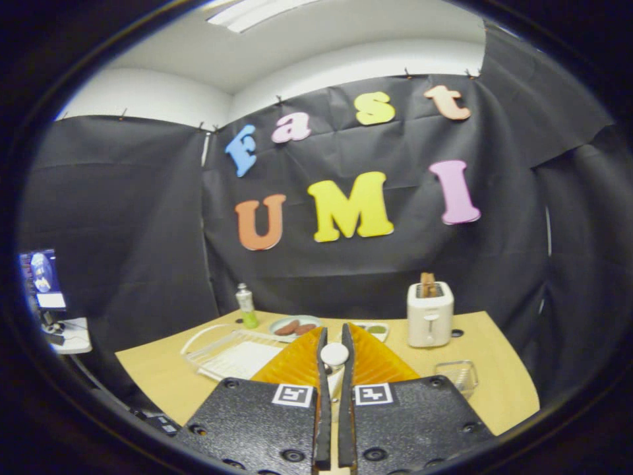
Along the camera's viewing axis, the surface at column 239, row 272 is 1.098 m out.
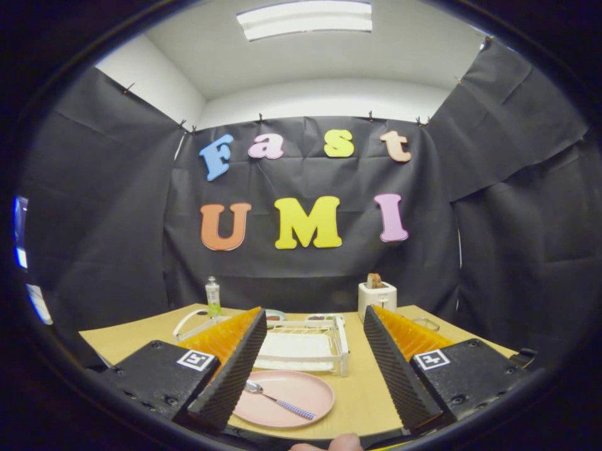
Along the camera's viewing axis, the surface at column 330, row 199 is 1.072 m out.
